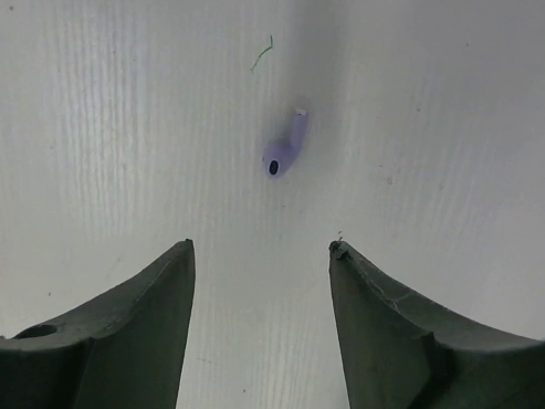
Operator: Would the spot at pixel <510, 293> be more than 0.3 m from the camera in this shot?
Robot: No
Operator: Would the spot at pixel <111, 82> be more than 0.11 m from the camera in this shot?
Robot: Yes
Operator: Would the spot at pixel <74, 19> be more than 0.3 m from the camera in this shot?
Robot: No
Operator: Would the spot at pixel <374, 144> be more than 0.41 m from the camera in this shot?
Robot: No
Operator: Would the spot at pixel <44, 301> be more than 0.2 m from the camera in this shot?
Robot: Yes
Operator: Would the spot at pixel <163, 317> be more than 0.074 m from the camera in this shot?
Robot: Yes
